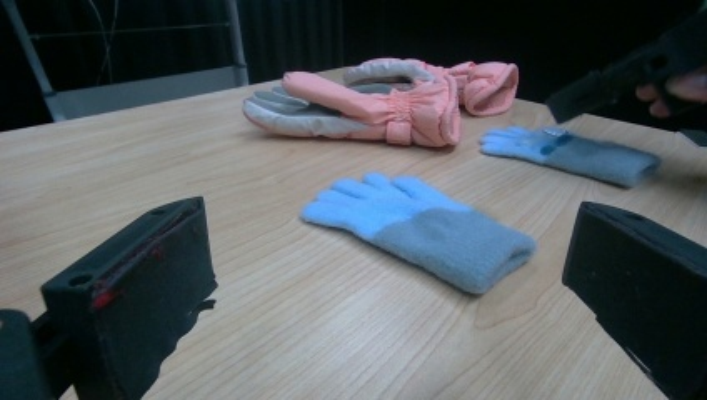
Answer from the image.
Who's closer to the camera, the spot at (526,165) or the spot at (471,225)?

spot at (471,225)

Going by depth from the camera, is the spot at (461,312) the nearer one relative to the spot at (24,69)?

yes

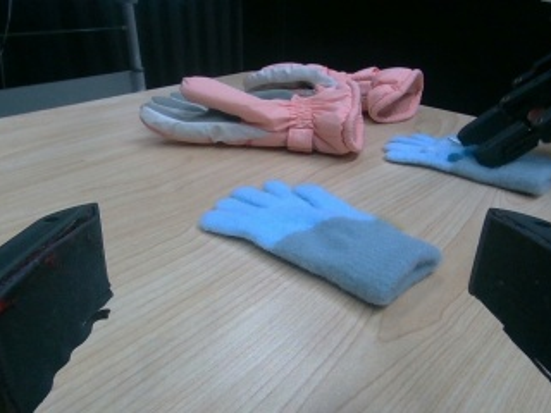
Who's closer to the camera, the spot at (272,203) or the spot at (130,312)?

spot at (130,312)

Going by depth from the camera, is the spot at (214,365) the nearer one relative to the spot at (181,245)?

yes

